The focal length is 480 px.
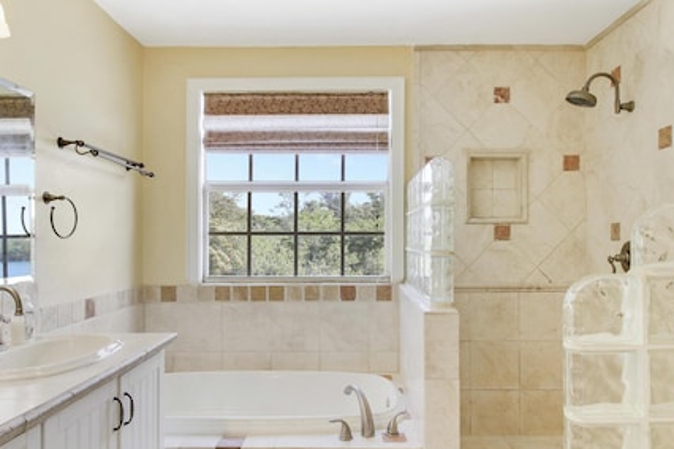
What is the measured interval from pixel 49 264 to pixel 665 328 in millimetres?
2156

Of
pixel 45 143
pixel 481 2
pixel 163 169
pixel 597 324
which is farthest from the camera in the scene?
pixel 163 169

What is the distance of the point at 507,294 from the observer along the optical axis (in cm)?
282

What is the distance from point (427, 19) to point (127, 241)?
203 centimetres

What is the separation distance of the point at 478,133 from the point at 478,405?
161 cm

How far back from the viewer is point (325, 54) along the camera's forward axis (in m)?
2.94

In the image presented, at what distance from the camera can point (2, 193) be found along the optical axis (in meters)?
1.77

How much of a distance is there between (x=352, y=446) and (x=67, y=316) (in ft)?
4.43

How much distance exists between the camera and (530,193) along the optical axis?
2874mm

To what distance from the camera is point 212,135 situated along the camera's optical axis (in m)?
2.97

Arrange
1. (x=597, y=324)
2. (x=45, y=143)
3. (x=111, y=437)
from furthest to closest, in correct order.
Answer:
(x=45, y=143)
(x=111, y=437)
(x=597, y=324)

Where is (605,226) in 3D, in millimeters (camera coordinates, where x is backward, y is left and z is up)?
(-2673, -1491, -17)

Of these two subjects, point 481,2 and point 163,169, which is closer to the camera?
point 481,2

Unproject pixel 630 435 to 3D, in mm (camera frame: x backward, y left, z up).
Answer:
(-1009, -630, -454)

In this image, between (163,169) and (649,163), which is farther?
(163,169)

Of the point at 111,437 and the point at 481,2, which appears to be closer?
the point at 111,437

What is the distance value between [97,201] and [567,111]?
8.72ft

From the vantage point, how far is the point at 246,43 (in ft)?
9.50

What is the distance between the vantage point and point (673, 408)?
39.7 inches

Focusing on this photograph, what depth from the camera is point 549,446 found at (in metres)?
2.66

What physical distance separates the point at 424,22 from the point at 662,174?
139 centimetres

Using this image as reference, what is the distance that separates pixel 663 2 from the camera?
2.24m

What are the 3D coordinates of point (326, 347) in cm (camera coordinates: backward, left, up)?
(-286, 6, -74)
